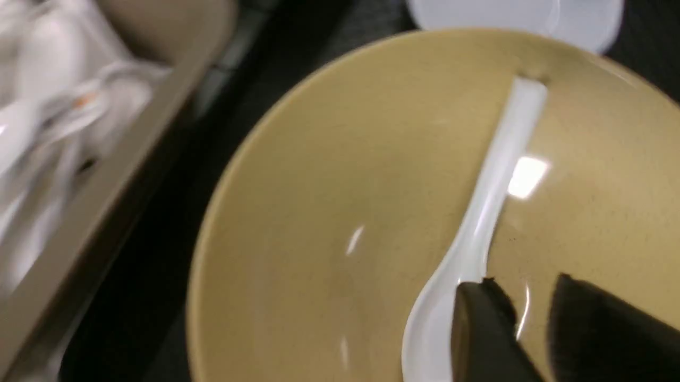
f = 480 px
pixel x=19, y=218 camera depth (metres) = 0.19
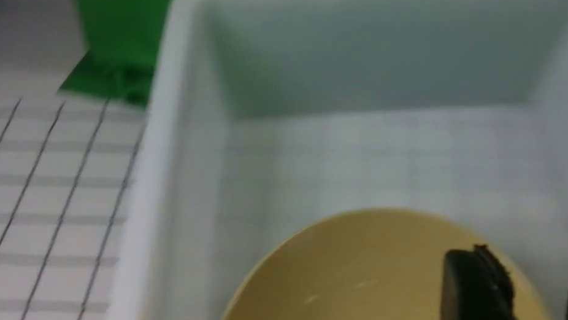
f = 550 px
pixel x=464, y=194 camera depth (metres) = 0.55
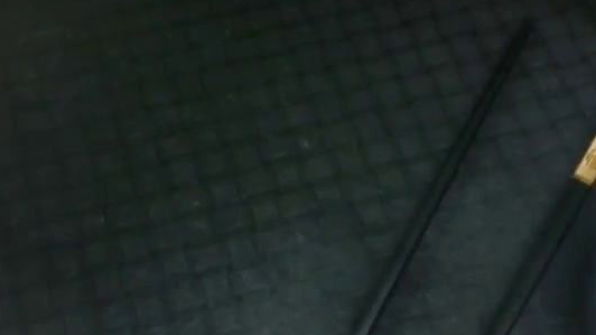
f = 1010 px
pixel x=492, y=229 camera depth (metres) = 0.32
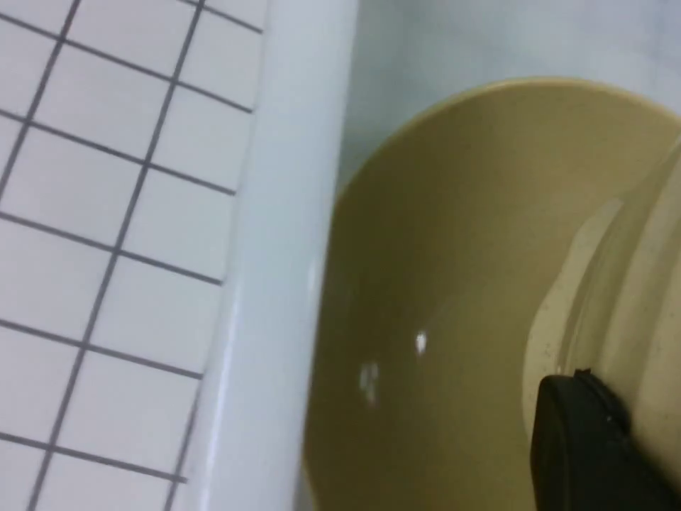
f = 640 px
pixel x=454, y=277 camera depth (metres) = 0.26
